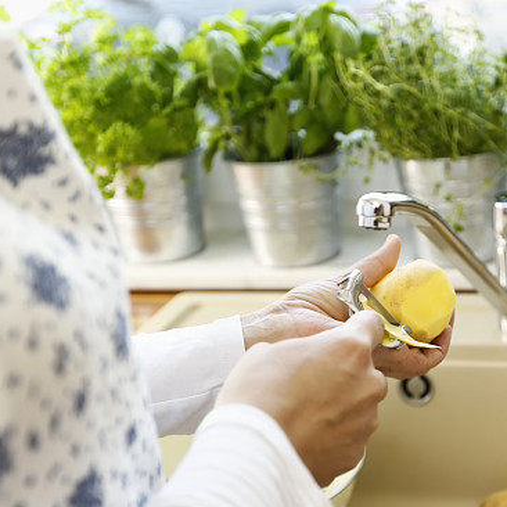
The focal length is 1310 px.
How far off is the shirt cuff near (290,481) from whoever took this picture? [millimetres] 714 millimetres.
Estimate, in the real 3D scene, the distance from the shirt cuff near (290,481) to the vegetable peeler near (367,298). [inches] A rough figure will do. 13 inches.
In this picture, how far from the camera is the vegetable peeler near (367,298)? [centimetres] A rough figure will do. 103 centimetres.
